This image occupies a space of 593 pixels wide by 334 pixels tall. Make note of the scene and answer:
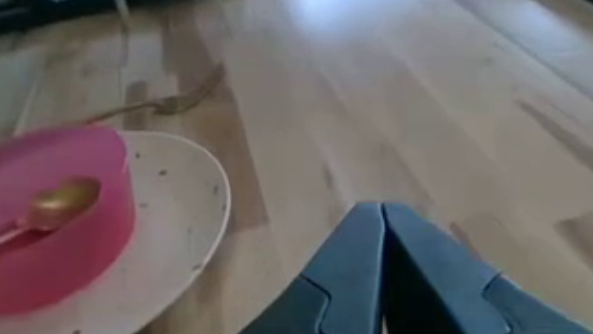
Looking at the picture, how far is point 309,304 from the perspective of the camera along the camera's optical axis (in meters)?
0.068

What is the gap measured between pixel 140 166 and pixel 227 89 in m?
0.107

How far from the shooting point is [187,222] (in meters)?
0.347

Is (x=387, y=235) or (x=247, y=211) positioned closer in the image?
(x=387, y=235)

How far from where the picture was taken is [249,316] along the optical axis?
0.923 feet

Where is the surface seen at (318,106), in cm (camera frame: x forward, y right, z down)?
(42.8, 1.6, -4.5)

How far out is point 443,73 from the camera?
1.433 feet

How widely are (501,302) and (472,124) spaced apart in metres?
0.323

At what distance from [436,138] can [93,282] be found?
8.52 inches

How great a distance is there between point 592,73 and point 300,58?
22.9 centimetres

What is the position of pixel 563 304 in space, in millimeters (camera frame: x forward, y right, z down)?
(254, 116, 59)

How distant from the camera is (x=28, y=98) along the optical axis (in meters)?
0.523

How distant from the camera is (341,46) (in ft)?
1.660

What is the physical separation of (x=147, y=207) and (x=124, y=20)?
352mm

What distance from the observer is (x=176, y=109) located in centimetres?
46.0

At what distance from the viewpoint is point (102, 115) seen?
47.4 cm

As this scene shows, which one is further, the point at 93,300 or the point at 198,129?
the point at 198,129

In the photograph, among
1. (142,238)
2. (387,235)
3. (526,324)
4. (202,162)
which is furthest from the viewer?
(202,162)

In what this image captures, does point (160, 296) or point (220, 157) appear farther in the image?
point (220, 157)

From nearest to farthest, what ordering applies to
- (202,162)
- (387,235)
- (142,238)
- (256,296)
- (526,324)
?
(526,324) < (387,235) < (256,296) < (142,238) < (202,162)

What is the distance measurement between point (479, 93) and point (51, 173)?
0.280 metres

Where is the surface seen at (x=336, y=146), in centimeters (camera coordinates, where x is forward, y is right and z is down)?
(38.2, 2.6, -1.4)

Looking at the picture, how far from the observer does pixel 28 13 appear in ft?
2.234
